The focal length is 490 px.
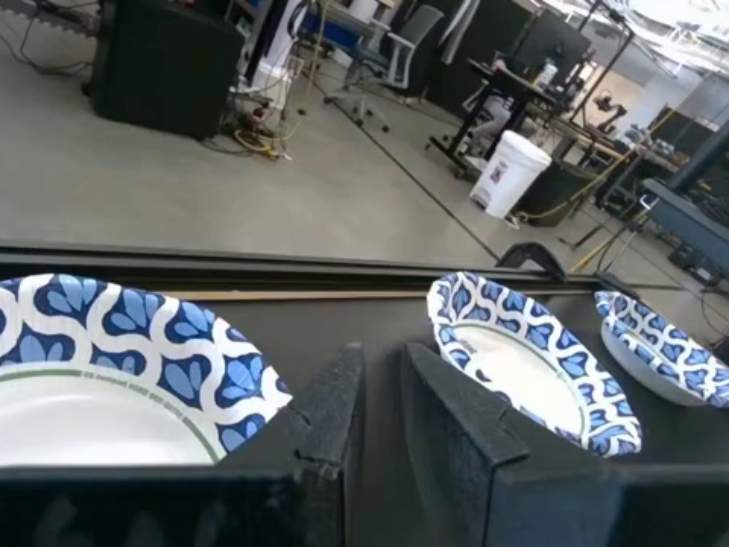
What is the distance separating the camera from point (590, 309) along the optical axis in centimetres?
67.5

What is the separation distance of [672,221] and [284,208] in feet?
5.07

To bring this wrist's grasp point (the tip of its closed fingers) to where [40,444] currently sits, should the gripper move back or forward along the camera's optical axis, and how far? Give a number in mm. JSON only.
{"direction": "forward", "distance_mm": 90}

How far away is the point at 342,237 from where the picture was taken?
2283 mm

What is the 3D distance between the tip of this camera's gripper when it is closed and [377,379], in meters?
0.24

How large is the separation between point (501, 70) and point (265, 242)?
247.9 centimetres

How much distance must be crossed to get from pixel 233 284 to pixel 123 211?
1.50 m

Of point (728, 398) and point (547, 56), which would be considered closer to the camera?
point (728, 398)

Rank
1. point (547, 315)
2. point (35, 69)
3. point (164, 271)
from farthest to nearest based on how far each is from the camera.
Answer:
point (35, 69) → point (547, 315) → point (164, 271)

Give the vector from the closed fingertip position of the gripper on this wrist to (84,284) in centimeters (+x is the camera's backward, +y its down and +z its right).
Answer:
(-11.4, -1.5, -13.7)

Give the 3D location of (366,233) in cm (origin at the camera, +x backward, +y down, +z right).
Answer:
(-243.2, -19.8, 0.7)

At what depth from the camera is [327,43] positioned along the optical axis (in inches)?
141.09

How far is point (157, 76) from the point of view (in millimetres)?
2062

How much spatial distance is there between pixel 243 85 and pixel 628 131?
3.35m

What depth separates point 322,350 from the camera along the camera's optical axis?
338 mm

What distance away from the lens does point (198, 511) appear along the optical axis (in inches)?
1.37

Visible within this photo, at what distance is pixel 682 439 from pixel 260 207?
1863mm

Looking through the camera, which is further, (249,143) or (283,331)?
(249,143)

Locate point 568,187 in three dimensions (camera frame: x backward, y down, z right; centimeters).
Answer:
(-370.2, -63.3, 150.0)

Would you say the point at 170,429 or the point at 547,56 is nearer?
the point at 170,429

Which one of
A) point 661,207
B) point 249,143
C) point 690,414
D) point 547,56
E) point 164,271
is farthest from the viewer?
point 547,56

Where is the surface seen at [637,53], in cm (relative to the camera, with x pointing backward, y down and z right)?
(-434.0, -189.1, 234.2)

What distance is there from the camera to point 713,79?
4.15 meters

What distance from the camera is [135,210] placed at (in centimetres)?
166.9

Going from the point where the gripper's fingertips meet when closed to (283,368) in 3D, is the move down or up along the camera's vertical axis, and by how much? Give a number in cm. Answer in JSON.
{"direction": "down", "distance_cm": 3.9}

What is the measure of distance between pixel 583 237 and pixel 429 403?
13.798 feet

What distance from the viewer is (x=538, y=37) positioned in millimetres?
3547
